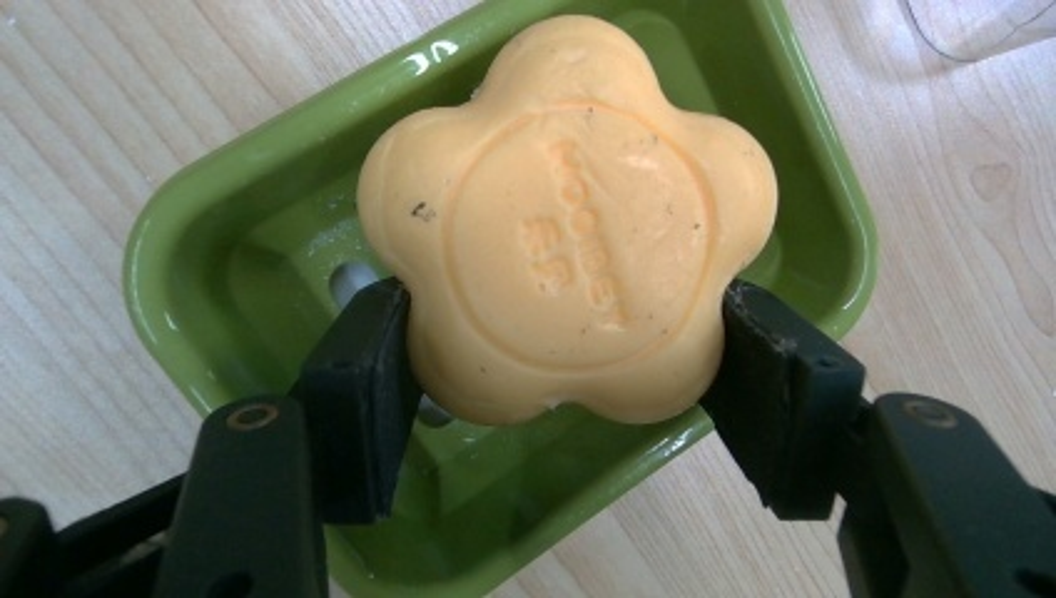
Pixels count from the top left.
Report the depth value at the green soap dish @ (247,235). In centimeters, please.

about 10.8 cm

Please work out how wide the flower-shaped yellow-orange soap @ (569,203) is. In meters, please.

about 0.053 m

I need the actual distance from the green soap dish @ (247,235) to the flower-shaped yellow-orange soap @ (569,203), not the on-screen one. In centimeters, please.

about 7.6 cm

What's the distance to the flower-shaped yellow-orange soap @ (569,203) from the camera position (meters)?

about 0.064 m

